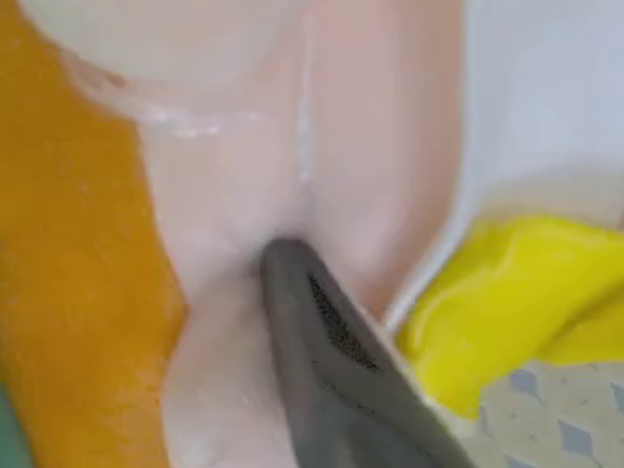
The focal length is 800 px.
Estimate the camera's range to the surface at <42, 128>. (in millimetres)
84 mm or so.
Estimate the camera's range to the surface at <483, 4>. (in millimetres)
94 mm or so.
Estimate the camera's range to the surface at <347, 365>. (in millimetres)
86 mm or so.
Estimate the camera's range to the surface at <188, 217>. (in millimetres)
97 mm or so.
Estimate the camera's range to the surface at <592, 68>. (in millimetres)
105 mm or so.
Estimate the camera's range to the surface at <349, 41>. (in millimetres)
96 mm or so.
